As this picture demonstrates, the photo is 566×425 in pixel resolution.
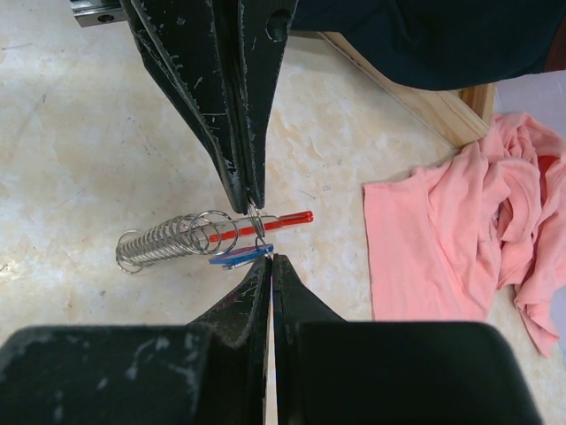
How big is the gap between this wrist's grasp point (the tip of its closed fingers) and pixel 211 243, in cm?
3.6

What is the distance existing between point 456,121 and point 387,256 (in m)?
0.206

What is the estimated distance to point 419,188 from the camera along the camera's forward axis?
1.366 feet

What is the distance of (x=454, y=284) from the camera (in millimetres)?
431

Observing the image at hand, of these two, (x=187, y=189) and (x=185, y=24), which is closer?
(x=185, y=24)

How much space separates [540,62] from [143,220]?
364 mm

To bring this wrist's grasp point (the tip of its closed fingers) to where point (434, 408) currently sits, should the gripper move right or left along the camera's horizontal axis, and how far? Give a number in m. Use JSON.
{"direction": "right", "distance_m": 0.017}

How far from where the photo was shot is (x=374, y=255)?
15.13 inches

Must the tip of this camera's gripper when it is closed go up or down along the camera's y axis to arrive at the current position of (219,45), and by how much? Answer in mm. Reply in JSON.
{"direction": "up", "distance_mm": 69}

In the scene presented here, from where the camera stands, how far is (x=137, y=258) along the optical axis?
0.242 meters

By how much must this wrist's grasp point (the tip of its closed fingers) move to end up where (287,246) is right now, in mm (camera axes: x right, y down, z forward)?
(8, 10, 186)

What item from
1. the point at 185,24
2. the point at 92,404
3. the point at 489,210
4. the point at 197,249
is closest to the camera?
the point at 92,404

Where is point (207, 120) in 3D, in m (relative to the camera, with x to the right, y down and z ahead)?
(-0.025, -0.031, 0.114)

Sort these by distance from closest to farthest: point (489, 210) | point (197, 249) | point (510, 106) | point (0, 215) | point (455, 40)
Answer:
point (197, 249) < point (0, 215) < point (455, 40) < point (489, 210) < point (510, 106)

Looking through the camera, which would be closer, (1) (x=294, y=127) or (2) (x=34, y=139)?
(2) (x=34, y=139)

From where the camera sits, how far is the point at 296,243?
1.117 feet

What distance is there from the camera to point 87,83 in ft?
0.890

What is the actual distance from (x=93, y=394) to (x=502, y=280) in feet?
1.816

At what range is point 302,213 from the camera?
0.654 ft

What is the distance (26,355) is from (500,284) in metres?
0.556

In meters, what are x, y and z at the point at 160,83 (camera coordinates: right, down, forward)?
(-0.053, -0.057, 0.149)

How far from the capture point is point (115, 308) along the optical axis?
0.835 ft

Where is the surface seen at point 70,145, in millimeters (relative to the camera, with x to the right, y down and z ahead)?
(-160, -52, 258)

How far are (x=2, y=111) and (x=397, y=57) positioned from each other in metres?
0.359

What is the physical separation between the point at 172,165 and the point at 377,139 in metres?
0.248

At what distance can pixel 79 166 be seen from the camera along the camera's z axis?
25.8 centimetres
